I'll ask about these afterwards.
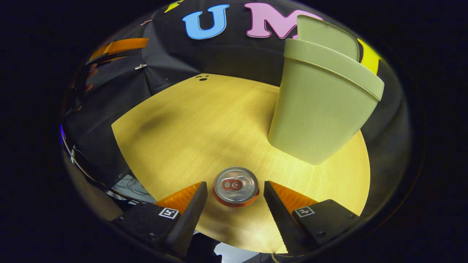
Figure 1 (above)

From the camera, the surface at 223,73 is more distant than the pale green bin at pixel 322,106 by 53.1 cm.
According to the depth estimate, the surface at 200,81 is 62.9 cm from the camera.
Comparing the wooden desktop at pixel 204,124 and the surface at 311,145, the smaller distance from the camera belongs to the surface at 311,145.
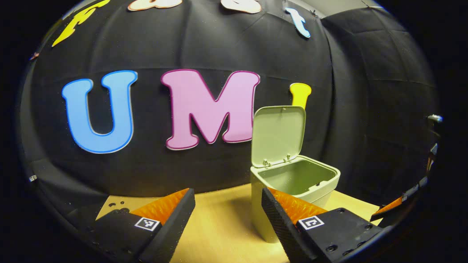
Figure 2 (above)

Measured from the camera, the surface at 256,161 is 40.2 cm away.
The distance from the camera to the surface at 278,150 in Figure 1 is 27.6 cm.
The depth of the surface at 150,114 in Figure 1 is 40.3 cm.
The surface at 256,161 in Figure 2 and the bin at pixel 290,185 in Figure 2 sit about 22.0 cm from each other.
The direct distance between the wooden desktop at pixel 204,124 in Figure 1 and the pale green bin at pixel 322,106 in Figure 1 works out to 30.9 cm.
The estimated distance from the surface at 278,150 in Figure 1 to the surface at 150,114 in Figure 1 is 50.8 cm.
